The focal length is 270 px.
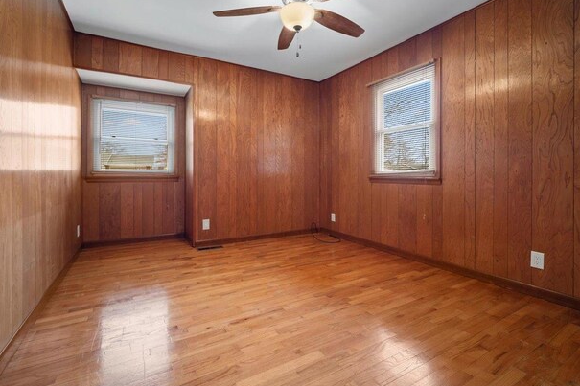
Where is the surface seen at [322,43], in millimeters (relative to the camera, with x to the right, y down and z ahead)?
(376, -1725, 3093)

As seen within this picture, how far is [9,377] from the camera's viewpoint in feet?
4.03

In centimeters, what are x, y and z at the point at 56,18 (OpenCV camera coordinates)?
(-193, -144, 220)

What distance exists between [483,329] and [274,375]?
1.30 meters

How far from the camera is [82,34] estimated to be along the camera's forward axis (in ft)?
9.51

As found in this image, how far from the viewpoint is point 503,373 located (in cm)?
128

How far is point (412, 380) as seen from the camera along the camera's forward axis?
1227 mm

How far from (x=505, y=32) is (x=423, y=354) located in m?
2.56

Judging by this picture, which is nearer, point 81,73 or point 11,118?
point 11,118

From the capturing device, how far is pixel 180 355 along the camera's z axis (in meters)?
1.39

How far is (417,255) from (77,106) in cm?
421

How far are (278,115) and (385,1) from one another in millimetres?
2087

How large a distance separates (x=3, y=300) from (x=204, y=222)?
2.27 m

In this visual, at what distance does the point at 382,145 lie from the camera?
11.2 feet

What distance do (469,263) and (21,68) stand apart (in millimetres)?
3623

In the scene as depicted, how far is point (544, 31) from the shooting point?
6.59 ft

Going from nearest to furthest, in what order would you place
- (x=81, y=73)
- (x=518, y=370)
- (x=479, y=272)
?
(x=518, y=370), (x=479, y=272), (x=81, y=73)

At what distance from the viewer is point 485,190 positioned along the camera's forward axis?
7.79 ft

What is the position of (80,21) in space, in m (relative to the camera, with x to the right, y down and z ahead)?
(-2.09, -1.71, 2.66)

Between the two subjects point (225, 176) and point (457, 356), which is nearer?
point (457, 356)

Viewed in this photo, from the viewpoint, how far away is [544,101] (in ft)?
6.60

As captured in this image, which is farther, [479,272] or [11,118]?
[479,272]

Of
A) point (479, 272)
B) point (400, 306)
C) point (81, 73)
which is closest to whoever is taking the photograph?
point (400, 306)
